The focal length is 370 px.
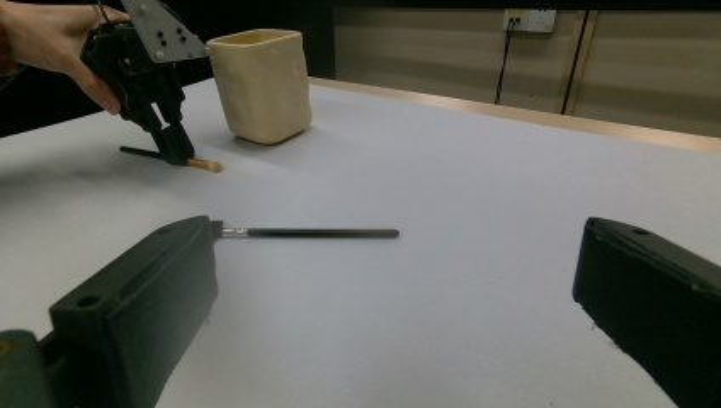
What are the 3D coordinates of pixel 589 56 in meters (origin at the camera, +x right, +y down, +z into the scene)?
(0.793, -0.509, 1.260)

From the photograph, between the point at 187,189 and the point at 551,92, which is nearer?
the point at 187,189

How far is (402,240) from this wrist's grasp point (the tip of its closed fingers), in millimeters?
159

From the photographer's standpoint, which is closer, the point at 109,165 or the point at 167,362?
the point at 167,362

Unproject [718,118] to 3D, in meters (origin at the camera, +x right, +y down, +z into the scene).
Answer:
(1.125, -0.270, 1.149)

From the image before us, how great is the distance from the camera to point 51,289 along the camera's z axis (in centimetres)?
24.8

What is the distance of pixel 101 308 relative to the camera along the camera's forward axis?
5.3 centimetres

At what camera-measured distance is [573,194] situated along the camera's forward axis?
0.302 m

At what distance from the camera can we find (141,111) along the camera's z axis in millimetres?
351

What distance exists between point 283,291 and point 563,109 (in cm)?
146.5

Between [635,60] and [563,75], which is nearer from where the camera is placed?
[635,60]

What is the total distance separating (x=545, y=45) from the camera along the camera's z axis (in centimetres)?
130.6

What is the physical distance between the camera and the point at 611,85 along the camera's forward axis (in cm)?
126.3

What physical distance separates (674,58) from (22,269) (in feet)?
5.201

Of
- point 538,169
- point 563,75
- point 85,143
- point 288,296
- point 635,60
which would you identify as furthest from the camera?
point 563,75

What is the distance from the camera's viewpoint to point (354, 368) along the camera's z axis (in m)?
0.188

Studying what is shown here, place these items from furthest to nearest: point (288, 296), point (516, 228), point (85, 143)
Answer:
point (85, 143), point (516, 228), point (288, 296)

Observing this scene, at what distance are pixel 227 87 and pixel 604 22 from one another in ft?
4.342

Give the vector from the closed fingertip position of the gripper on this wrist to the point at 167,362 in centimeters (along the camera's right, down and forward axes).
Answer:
(-4.5, 2.2, -4.3)

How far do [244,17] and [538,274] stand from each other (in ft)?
3.305

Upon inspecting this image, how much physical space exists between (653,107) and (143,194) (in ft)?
4.960

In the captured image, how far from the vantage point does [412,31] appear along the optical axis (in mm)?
1543

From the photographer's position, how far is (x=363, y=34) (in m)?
1.680

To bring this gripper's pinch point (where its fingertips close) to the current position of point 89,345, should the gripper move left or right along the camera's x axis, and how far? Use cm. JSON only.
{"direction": "left", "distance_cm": 4.9}

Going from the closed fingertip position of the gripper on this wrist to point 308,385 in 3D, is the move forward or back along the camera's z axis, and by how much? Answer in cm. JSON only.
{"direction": "forward", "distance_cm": 7.0}

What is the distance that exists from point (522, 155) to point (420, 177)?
0.110 metres

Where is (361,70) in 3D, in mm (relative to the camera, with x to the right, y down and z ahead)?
(11, -648, 1781)
